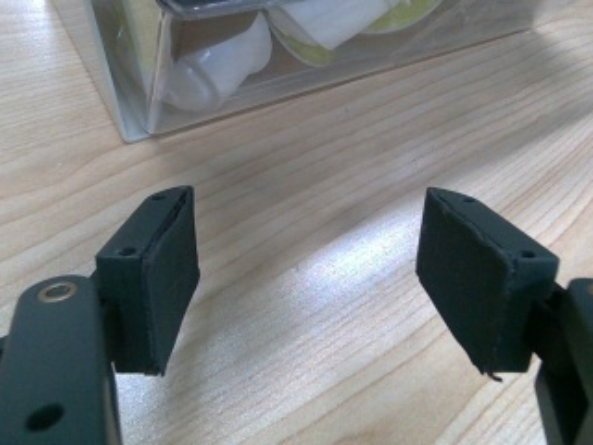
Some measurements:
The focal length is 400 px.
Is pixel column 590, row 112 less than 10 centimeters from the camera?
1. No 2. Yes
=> 1. No
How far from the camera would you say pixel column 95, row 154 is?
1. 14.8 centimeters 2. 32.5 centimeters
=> 1. 14.8 centimeters
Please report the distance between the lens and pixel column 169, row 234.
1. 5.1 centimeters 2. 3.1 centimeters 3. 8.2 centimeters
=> 3. 8.2 centimeters
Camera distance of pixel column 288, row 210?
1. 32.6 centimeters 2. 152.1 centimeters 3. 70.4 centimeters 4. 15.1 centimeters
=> 4. 15.1 centimeters
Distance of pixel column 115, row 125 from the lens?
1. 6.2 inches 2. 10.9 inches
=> 1. 6.2 inches
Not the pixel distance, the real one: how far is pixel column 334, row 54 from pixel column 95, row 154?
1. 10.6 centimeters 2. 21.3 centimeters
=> 1. 10.6 centimeters
